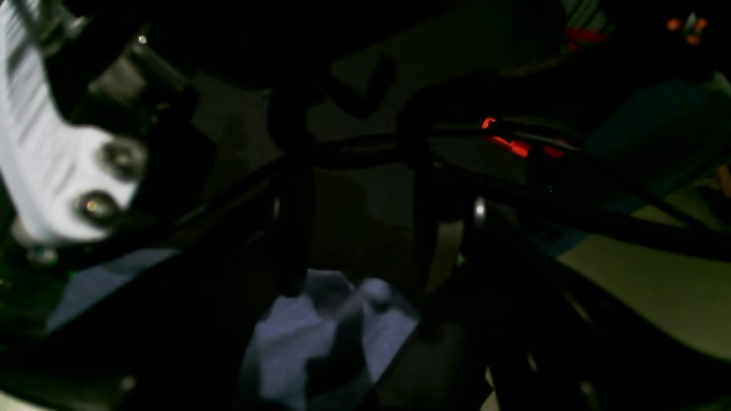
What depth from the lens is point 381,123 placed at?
11.15 inches

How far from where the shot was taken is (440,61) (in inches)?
13.62

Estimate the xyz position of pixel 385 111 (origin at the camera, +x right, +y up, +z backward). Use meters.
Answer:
(0.013, 0.092, -0.293)

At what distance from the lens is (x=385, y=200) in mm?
245

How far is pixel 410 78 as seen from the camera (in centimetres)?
32.5

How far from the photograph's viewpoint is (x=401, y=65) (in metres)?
0.33

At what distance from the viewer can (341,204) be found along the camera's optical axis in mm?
234

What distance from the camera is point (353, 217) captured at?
231 millimetres

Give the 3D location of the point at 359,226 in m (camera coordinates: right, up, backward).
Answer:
(-0.009, -0.013, -0.228)

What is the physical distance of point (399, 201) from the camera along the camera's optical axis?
0.810 feet

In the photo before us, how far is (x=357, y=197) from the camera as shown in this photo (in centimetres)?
24.0

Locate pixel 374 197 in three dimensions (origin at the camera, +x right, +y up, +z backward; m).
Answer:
(0.002, 0.009, -0.243)
